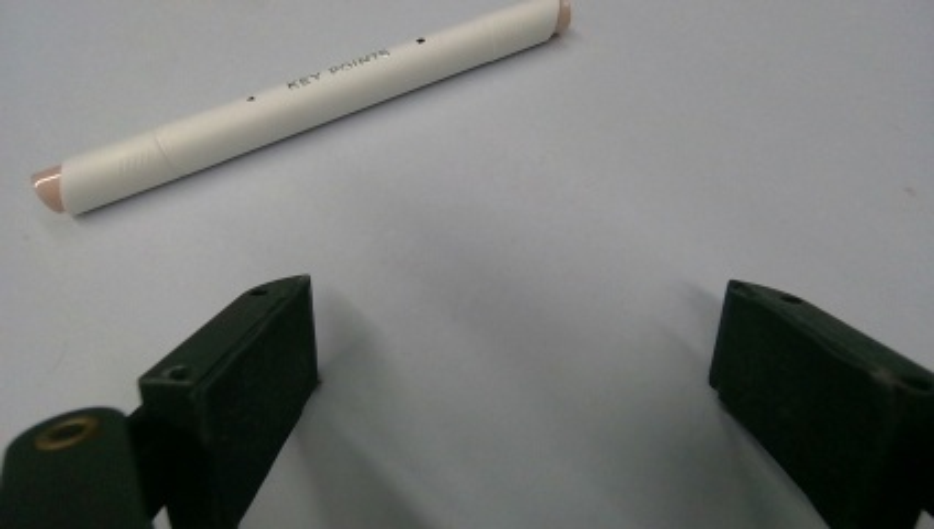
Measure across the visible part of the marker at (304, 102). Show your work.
Actual span ≈ 1.3 cm
Opposite edges: (296, 78), (313, 126)
Apparent span = √((313 − 296)² + (126 − 78)²) = 51 px
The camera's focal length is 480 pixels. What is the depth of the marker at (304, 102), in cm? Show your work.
Distance from the camera = focal length × actual span ÷ apparent span = 480 × 1.3 ÷ 51 = 12.2 cm
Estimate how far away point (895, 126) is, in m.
0.14
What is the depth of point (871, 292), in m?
0.11
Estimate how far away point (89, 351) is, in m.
0.10
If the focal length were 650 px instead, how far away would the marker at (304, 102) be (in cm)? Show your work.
Distance from the camera = focal length × actual span ÷ apparent span = 650 × 1.3 ÷ 51 = 16.6 cm
